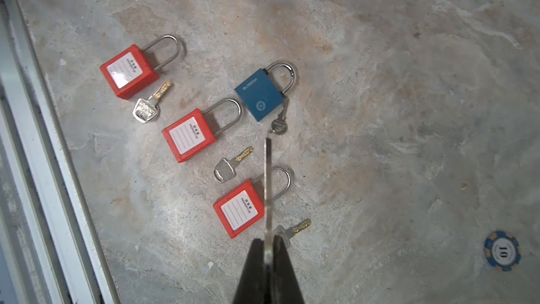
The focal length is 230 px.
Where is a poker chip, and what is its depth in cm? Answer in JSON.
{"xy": [501, 252], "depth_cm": 26.8}
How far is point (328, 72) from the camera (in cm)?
28.4
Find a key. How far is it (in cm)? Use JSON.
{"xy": [224, 170], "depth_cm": 26.7}
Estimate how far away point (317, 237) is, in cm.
26.5
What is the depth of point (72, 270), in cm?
25.3
